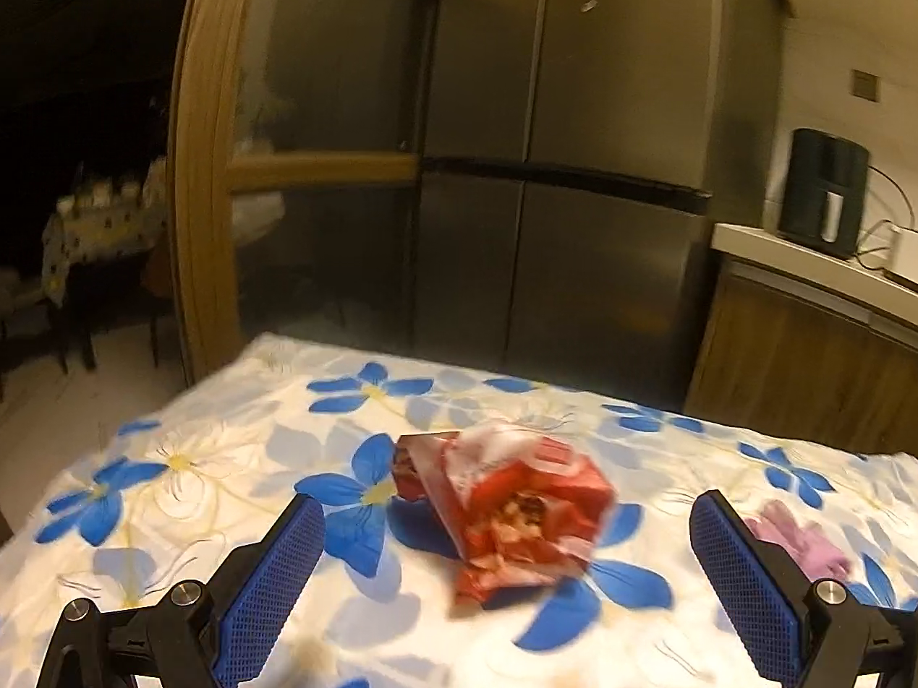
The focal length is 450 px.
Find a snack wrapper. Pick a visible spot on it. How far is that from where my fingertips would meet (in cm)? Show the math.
Where the fingertips would meet: at (506, 493), depth ≈ 13.1 cm
Snack wrapper: at (523, 503), depth ≈ 19.2 cm
Forward = object depth − fingertip depth = 19.2 − 13.1 = 6.1 cm
Right of the fingertips ≈ 0.7 cm
Down from the fingertips ≈ 2.1 cm
Straight-line distance = √(forward² + right² + down²) = √(6.1² + 0.7² + 2.1²) = 6.5 cm
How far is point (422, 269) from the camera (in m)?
1.128
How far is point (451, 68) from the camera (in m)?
0.870
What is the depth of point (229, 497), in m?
0.211
